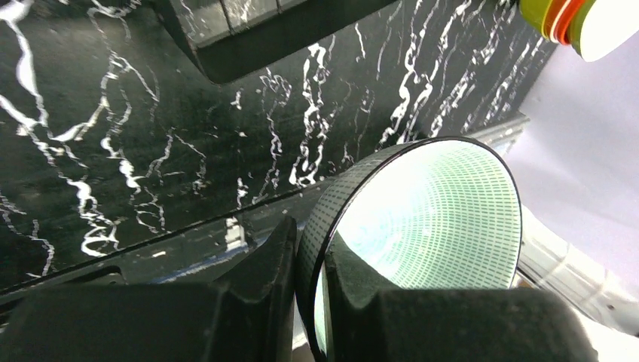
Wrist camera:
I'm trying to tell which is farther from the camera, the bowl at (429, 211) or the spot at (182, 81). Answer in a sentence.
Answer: Comparing how far the bowl at (429, 211) and the spot at (182, 81) are from the camera, the farther is the spot at (182, 81).
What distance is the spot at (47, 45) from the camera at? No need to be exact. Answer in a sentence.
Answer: From the viewpoint of this photo, the spot at (47, 45) is 18 centimetres away.
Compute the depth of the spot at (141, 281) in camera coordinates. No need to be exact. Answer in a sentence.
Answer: The distance between the lens and the spot at (141, 281) is 35 centimetres.
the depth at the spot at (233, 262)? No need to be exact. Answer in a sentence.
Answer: The spot at (233, 262) sits 42 centimetres from the camera.
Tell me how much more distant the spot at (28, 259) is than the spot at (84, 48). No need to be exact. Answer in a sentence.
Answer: The additional distance from the camera to the spot at (28, 259), beyond the spot at (84, 48), is 7 centimetres.
